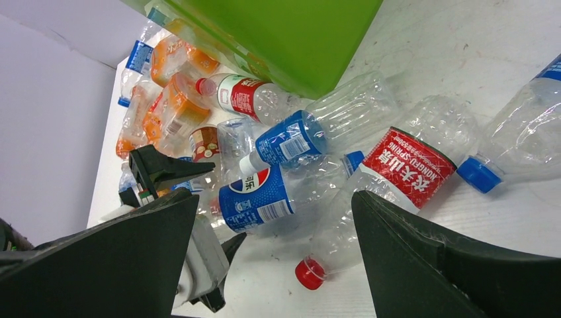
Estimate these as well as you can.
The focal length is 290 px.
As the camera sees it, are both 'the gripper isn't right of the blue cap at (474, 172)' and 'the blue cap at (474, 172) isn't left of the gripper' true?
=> yes
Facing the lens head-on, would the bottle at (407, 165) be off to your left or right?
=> left
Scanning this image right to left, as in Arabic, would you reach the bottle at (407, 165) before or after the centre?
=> before
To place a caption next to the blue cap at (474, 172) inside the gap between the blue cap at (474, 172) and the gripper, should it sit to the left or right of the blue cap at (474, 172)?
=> left
